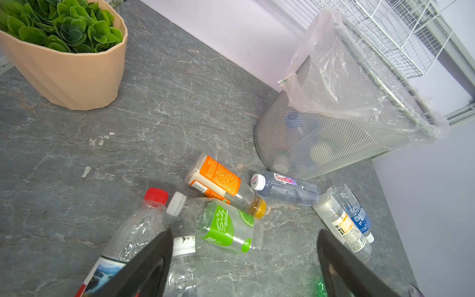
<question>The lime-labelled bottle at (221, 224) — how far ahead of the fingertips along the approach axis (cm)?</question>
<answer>11.7</answer>
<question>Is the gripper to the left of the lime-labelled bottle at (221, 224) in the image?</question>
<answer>No</answer>
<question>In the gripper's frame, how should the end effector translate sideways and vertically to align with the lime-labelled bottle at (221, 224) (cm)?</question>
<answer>left 2.6, down 12.6</answer>
